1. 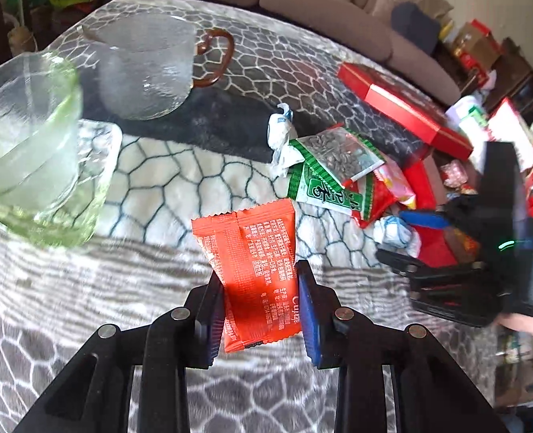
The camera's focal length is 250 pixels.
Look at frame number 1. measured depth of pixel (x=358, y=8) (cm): 88.5
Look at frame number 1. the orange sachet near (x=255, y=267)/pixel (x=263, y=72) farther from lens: pixel (x=263, y=72)
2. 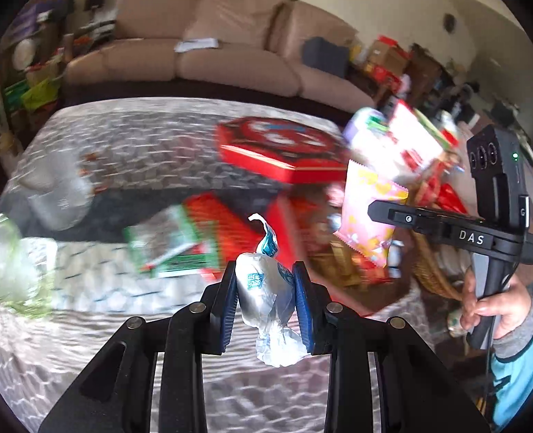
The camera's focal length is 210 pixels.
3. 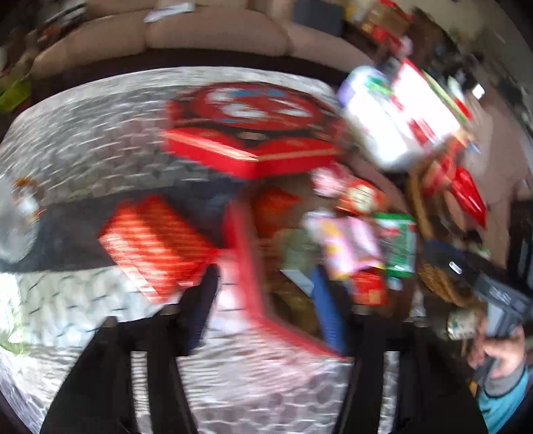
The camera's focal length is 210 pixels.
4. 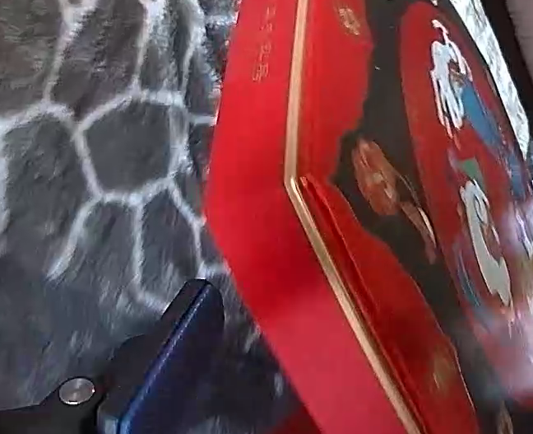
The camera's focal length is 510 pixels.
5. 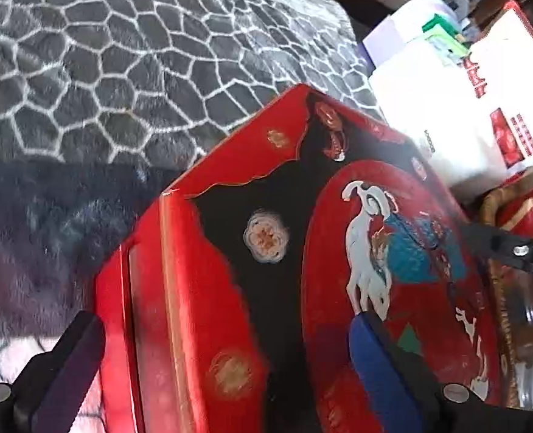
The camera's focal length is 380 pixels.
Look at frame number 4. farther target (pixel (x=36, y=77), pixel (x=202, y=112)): pixel (x=202, y=112)
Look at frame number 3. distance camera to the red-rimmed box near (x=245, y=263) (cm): 17.9
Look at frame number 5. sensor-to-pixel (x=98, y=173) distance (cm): 19.3
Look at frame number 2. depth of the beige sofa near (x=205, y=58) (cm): 74.2
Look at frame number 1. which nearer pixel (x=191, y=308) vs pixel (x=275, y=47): pixel (x=191, y=308)
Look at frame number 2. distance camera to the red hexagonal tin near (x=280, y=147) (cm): 31.9
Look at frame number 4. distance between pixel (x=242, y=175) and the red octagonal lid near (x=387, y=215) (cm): 3.3
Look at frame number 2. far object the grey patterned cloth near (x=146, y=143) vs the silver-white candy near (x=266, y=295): grey patterned cloth
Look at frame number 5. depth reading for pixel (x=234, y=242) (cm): 11.8
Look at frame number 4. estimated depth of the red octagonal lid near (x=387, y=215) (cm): 10.8
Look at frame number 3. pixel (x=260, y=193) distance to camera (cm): 24.7
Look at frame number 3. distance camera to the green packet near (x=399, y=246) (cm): 24.7
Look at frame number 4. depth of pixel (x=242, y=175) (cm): 10.1
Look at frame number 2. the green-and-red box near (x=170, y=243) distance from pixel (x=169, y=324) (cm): 20.2
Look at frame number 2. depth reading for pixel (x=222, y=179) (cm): 35.0
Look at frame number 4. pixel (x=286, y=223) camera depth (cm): 9.5
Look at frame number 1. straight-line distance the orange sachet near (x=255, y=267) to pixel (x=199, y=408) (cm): 12.1
